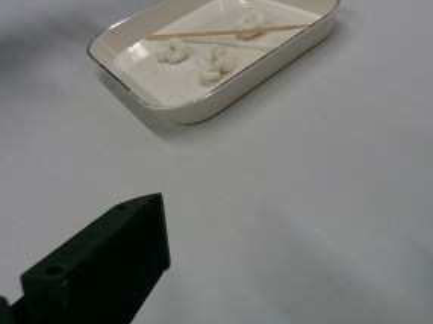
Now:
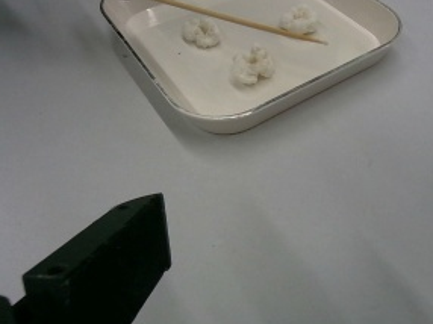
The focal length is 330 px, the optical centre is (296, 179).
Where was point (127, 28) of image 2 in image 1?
[113, 64]
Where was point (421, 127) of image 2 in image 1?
[370, 77]
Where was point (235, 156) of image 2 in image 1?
[206, 137]
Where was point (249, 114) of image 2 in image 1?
[207, 96]
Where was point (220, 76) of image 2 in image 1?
[189, 80]
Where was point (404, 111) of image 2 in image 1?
[354, 67]
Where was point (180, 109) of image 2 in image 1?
[151, 106]
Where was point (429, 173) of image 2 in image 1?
[379, 110]
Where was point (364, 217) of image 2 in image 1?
[321, 158]
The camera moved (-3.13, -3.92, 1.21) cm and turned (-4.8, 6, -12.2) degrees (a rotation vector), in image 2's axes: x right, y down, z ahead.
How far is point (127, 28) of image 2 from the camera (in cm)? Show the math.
Same point in image 1: (113, 64)
Lens distortion: small
Without the rotation = (113, 64) rotated by (4.8, -6, 12.2) degrees = (92, -21)
Disparity in y = -21 - 28 = -49 px
Pixels from centre = -21 - 179 = -200 px
Depth = (focal length * move down - pixels from centre * move ahead) / disparity = (330 * (-3.92) - (-200) * 1.21) / (-49) = (-1293.6 - (-242)) / (-49) = -1051.6 / (-49) = 21.5 cm
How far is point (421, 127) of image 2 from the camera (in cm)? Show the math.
Same point in image 1: (370, 77)
Lens distortion: small
Without the rotation = (370, 77) rotated by (4.8, -6, 12.2) degrees = (359, 63)
Disparity in y = 63 - 127 = -64 px
Pixels from centre = 63 - 179 = -116 px
Depth = (focal length * move down - pixels from centre * move ahead) / disparity = (330 * (-3.92) - (-116) * 1.21) / (-64) = (-1293.6 - (-140.36)) / (-64) = -1153.24 / (-64) = 18.0 cm
